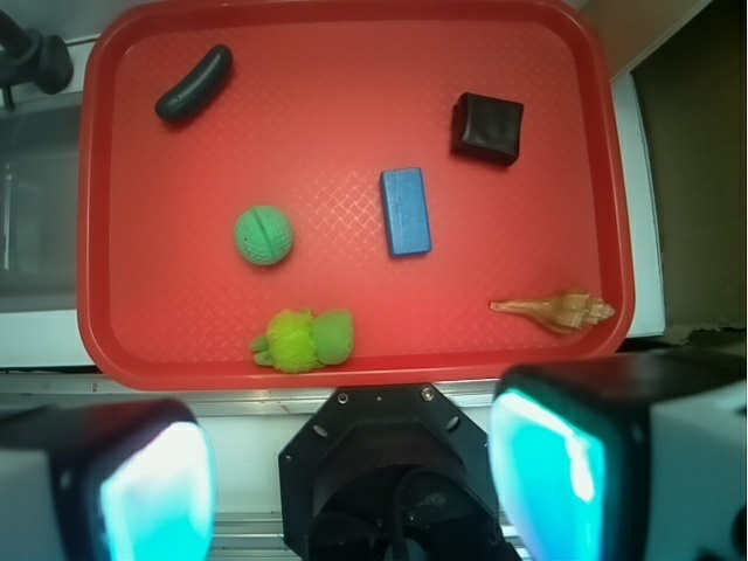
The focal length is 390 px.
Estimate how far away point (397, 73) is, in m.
0.299
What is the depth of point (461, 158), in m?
0.296
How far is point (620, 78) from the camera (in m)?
0.302
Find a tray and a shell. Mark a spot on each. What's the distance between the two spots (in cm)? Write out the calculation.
Tray: at (350, 69), depth ~ 29.8 cm
Shell: at (560, 312), depth ~ 27.1 cm
Offset in the image plane ~ 24.2 cm
Depth offset = 29.8 - 27.1 = 2.7 cm
Distance = sqrt(offset in the image plane**2 + depth offset**2) = sqrt(24.2**2 + 2.7**2) = 24.4 cm
